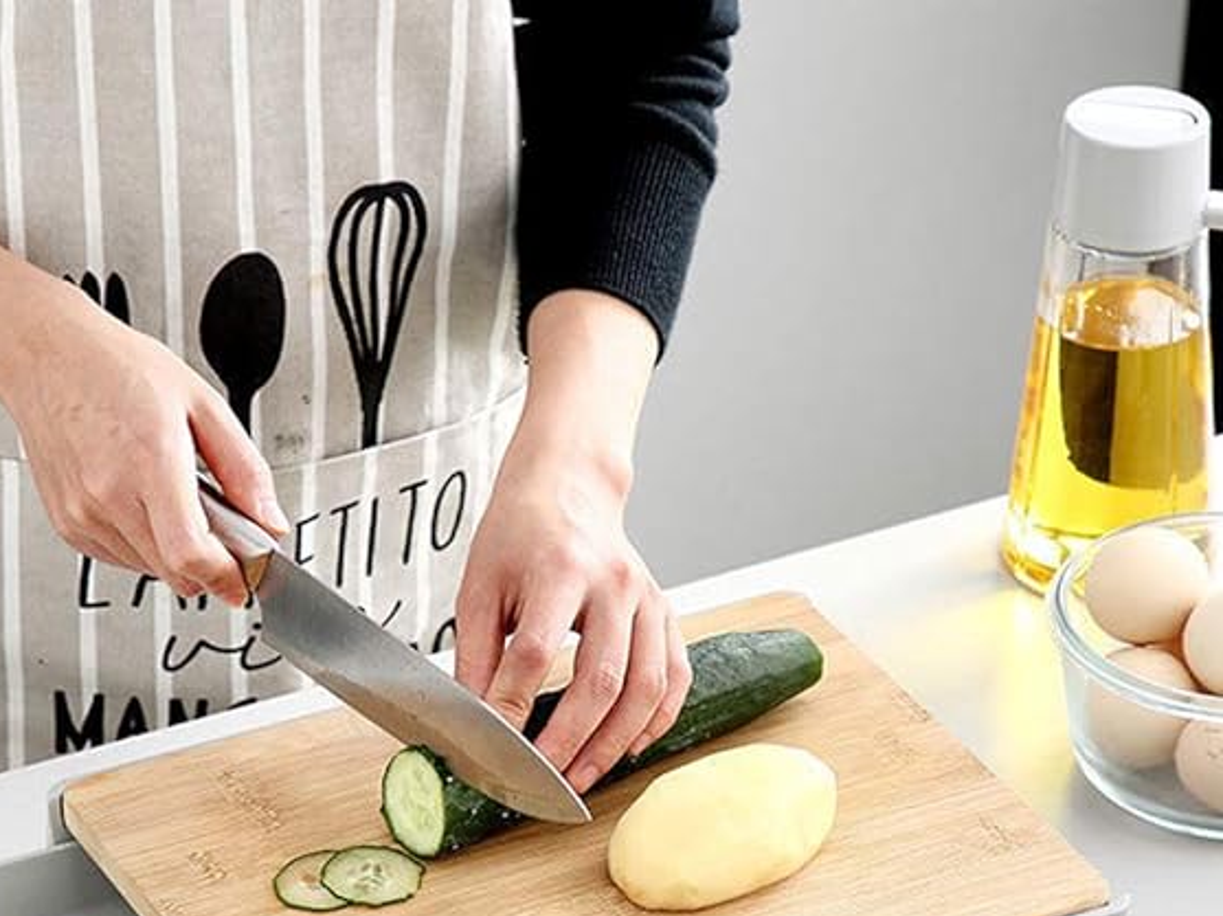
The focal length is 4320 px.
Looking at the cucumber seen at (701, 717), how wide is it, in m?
Best guess: 0.05 metres.
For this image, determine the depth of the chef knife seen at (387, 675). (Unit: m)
Somewhere near 1.82 metres.
